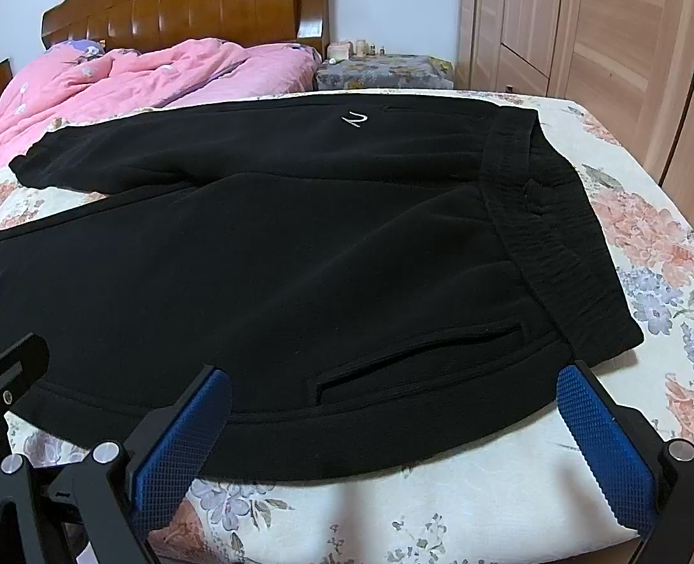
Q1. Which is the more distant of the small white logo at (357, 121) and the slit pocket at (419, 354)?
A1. small white logo

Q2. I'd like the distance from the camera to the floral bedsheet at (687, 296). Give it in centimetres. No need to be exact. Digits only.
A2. 23

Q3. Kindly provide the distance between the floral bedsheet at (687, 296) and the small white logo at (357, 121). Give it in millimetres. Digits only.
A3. 384

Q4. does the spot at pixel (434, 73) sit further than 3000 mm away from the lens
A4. No.

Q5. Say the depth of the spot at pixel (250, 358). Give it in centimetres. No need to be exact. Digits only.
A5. 22

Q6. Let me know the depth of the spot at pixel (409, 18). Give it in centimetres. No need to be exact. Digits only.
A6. 153

